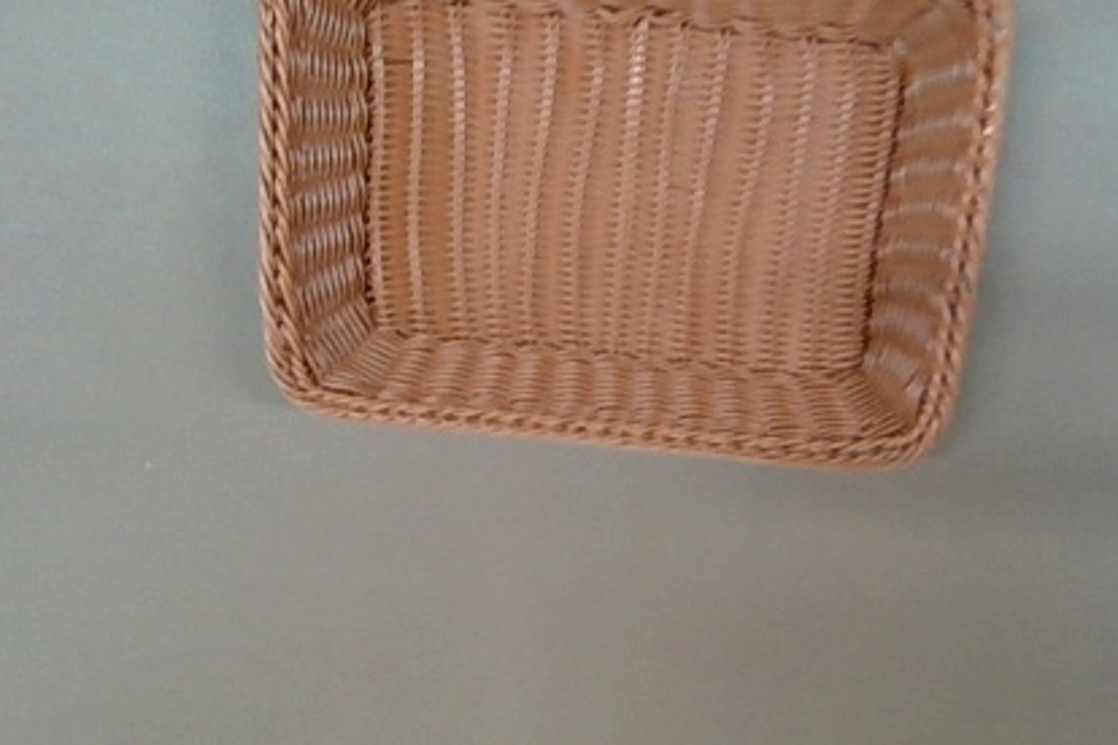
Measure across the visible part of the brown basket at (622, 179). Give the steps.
Real size ≈ 34.2 cm
Edge pixels: (263, 142), (983, 215)
Size in the image = √((983 - 263)² + (215 - 142)²) = 724 px
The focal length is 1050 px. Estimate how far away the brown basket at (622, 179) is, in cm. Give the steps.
Distance from the camera = focal length · real size / size in the image = 1050 · 34.2 / 724 = 49.6 cm
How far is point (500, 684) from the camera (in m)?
0.635
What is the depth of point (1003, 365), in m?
0.581
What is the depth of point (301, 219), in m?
0.513
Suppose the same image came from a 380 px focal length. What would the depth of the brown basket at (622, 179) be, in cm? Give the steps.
Distance from the camera = focal length · real size / size in the image = 380 · 34.2 / 724 = 18.0 cm
